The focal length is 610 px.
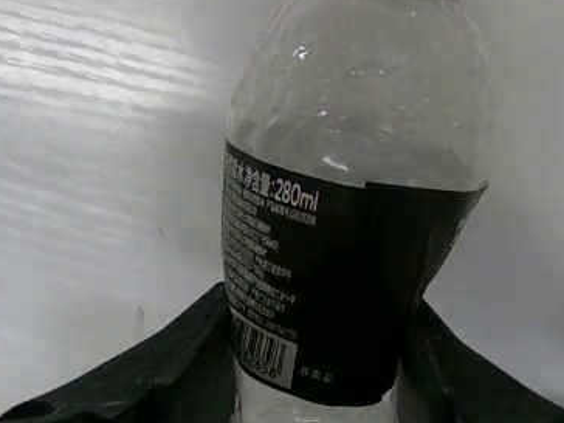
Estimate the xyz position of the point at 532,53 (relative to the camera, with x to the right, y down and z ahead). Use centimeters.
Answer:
(7.8, -4.9, 18.4)

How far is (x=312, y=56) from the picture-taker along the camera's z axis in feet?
0.345

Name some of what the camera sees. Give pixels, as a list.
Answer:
- clear bottle [350, 151]

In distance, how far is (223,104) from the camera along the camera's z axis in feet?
0.600

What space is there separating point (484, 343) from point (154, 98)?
0.445 ft

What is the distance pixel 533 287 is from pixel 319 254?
5.03 inches

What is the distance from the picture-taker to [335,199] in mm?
101

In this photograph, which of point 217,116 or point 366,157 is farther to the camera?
point 217,116

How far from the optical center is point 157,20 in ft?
0.579

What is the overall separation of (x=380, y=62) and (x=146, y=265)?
0.116 meters

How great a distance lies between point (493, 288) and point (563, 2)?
0.095 metres

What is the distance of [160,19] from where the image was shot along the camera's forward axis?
0.176m

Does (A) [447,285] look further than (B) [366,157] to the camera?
Yes

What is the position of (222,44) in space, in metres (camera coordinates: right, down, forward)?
(-0.017, -0.048, 0.179)

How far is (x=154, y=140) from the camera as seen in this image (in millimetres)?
184

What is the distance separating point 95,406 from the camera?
77 mm

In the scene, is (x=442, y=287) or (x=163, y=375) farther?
(x=442, y=287)

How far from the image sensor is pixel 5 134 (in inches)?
7.14
